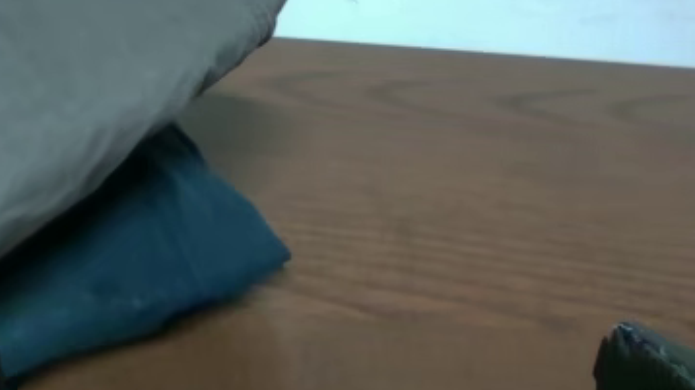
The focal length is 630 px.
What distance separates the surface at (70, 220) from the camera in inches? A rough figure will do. 11 in
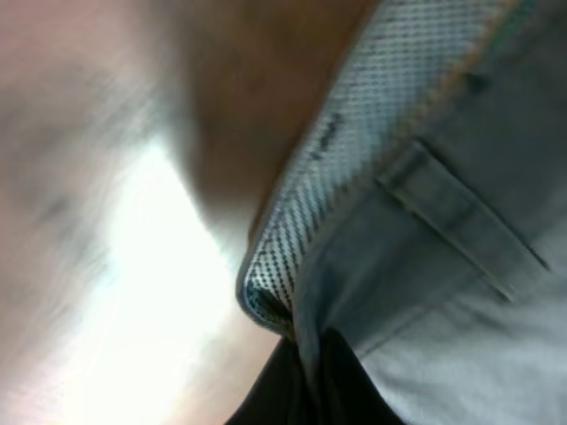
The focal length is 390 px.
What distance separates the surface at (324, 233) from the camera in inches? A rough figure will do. 3 in
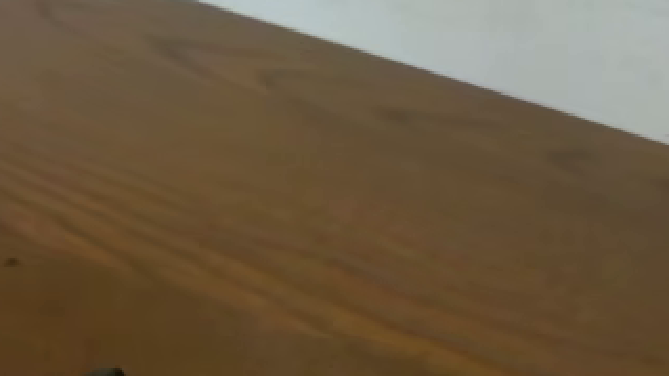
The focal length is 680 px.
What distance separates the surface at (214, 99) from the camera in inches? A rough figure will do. 20 in
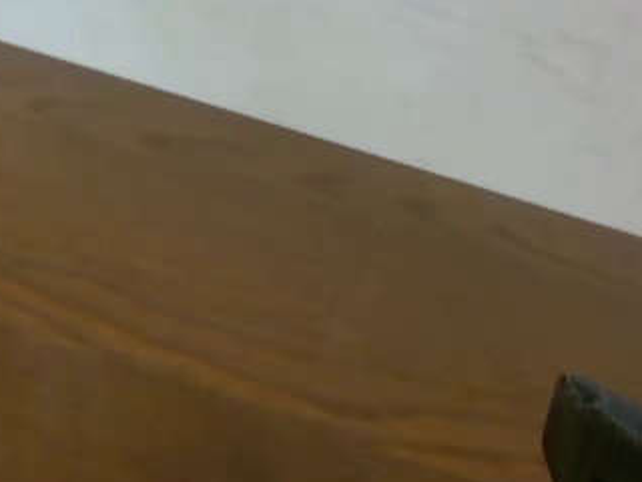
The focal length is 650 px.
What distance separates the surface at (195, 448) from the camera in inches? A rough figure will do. 12 in
